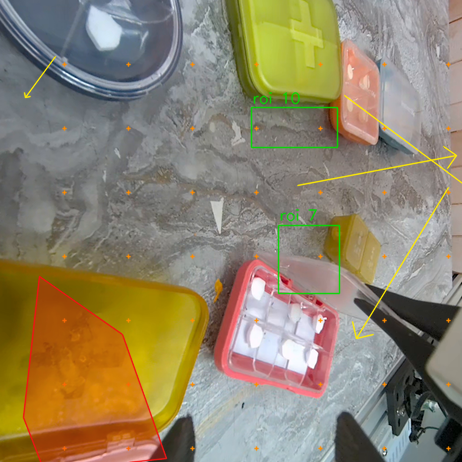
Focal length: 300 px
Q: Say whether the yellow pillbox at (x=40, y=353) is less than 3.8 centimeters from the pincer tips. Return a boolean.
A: false
